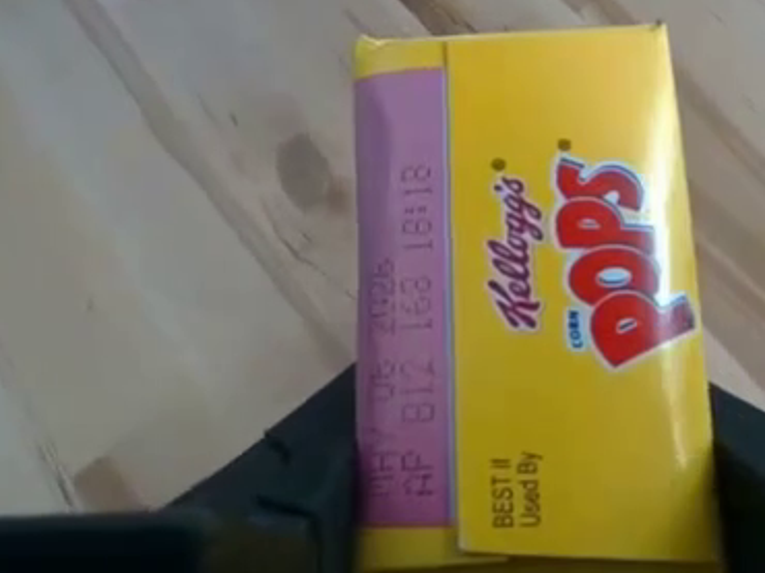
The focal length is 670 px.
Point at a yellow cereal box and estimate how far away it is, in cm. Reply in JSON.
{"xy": [536, 443], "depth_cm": 7.2}
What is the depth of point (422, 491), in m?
0.071
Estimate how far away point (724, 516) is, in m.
0.073
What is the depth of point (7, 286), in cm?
22.4
